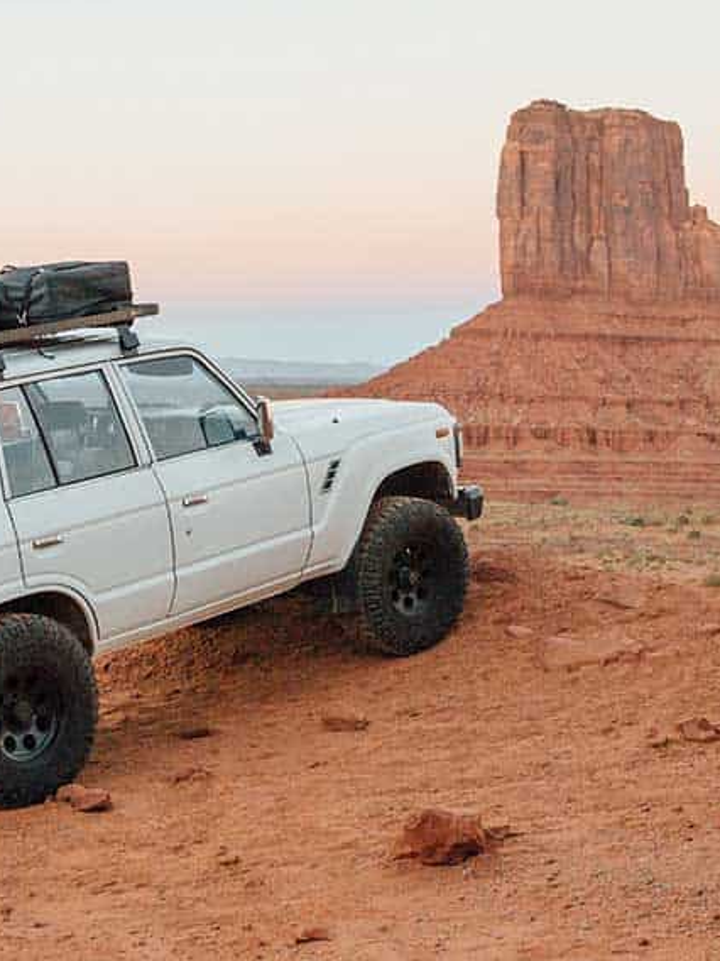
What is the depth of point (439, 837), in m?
5.848
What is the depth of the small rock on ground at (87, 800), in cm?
706.6
